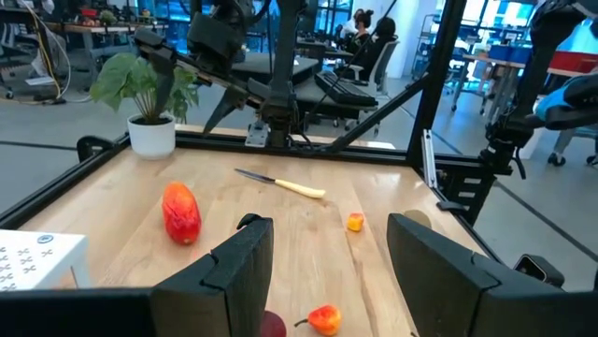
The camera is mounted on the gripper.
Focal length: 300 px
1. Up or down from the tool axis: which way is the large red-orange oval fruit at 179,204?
down
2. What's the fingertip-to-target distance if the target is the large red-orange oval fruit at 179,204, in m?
0.381
